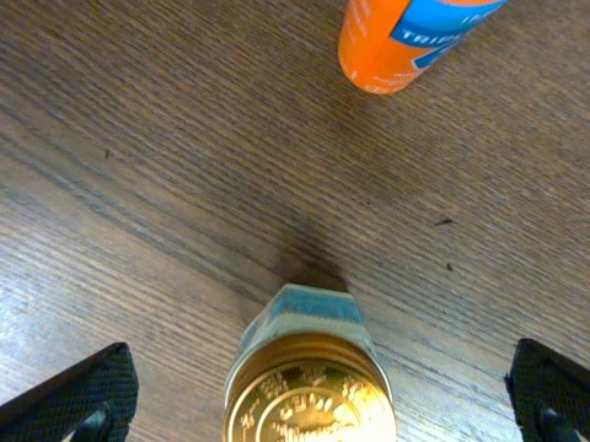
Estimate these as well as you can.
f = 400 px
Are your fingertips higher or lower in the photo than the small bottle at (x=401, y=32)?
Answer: Lower.
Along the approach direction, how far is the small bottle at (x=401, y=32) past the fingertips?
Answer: 0.6in.
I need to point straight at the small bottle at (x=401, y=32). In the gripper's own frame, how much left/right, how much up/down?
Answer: Right 0.6in / up 2.8in.
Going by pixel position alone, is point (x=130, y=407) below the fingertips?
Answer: Yes.
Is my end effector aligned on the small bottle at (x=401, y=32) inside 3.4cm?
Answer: No.
